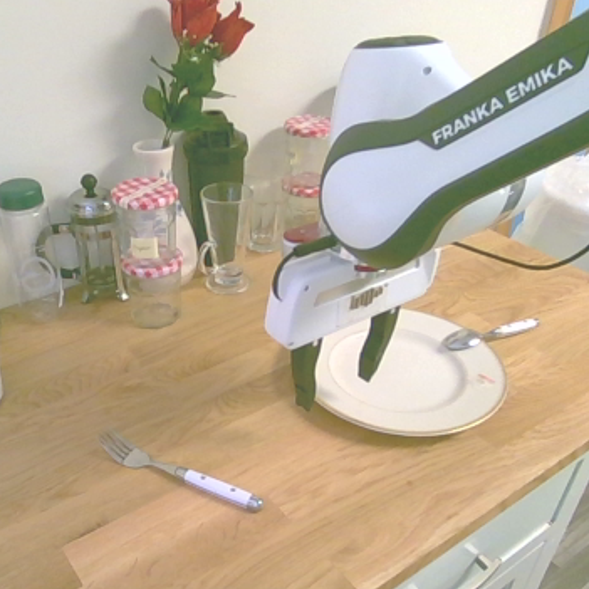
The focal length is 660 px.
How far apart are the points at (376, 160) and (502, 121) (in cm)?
8.0
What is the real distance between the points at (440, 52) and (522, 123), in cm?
16.8
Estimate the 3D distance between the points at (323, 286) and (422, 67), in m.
0.189
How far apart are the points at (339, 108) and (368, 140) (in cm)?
12.5
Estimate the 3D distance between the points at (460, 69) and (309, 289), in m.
0.203
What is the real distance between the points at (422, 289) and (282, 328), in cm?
18.1
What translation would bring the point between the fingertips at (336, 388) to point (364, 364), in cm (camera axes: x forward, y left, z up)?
1.0, -3.3, 2.5
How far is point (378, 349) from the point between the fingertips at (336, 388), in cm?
6.1
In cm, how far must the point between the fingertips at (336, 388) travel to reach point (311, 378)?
6.7
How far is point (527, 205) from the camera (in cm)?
49.1
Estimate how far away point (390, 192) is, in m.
0.413
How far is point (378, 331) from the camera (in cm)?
69.0
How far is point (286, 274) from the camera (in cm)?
57.1
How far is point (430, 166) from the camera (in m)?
0.394
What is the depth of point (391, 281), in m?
0.639
